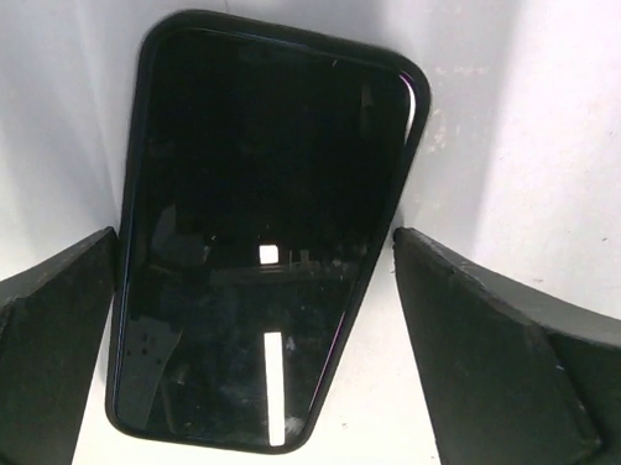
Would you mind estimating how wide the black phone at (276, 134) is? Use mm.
79 mm
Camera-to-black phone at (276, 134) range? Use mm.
133 mm
